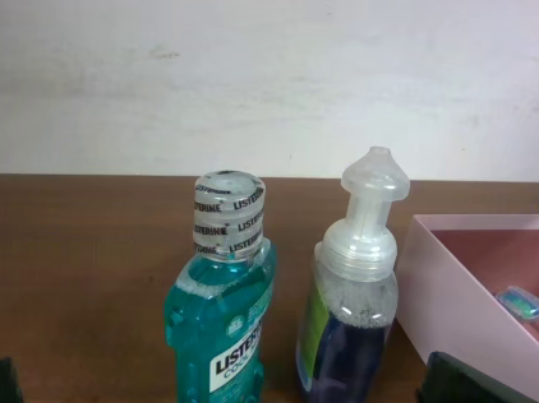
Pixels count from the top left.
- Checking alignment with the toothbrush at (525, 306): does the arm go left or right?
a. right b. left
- a.
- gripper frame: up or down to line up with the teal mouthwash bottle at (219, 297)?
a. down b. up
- a.
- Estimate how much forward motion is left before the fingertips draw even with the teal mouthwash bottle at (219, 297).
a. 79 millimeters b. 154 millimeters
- a.
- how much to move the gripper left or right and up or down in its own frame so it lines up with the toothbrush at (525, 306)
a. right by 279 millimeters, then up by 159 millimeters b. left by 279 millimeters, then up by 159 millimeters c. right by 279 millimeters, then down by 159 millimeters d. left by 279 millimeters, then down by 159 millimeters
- c.
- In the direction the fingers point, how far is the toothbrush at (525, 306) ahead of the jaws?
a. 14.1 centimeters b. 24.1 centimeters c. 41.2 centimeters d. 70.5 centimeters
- b.
